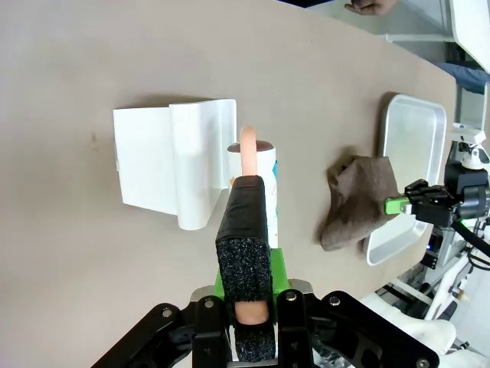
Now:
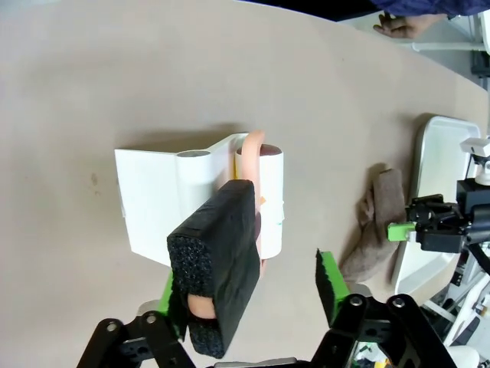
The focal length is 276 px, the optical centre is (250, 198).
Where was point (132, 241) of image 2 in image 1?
[124, 192]
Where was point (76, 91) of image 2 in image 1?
[81, 60]
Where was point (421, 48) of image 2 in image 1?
[394, 39]
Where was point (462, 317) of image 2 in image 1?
[439, 300]
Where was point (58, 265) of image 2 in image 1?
[55, 219]
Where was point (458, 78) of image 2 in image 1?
[423, 63]
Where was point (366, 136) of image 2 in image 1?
[332, 109]
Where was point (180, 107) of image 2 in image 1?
[170, 76]
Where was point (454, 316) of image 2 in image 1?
[431, 299]
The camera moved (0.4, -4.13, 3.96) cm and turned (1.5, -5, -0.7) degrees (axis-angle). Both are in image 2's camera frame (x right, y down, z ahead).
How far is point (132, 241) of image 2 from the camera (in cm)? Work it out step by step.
Same point in image 1: (124, 192)
Lens distortion: too large to triangulate
Depth by eye ≈ 25.4 cm
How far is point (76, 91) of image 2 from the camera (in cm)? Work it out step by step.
Same point in image 1: (81, 60)
Lens distortion: too large to triangulate
Depth by eye ≈ 19.5 cm
